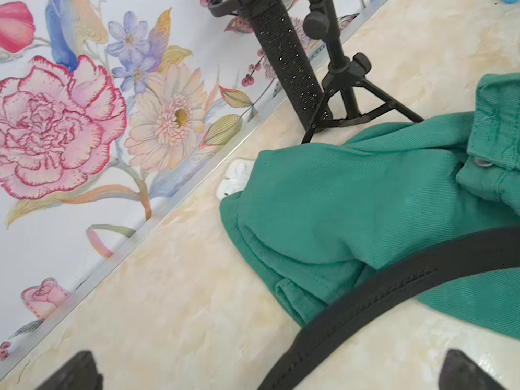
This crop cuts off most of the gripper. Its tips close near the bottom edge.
side offset from the fingertips to the small tripod (inches)	right by 3
the small tripod camera range (inches)	13
